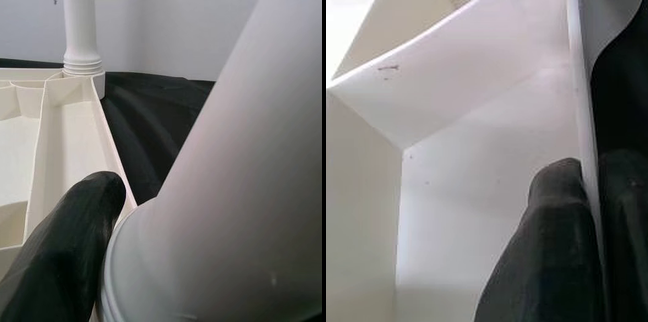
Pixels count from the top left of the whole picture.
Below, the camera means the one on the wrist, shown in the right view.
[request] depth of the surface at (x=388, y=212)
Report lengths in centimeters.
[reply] Around 15.3cm
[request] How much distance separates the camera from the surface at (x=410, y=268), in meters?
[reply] Around 0.146m
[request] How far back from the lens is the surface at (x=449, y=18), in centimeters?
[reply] Around 13.0cm
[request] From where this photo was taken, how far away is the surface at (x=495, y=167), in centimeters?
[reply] Around 15.0cm
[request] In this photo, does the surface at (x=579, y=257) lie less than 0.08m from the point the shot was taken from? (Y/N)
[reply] Y
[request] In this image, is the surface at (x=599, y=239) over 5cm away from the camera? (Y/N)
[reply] Y
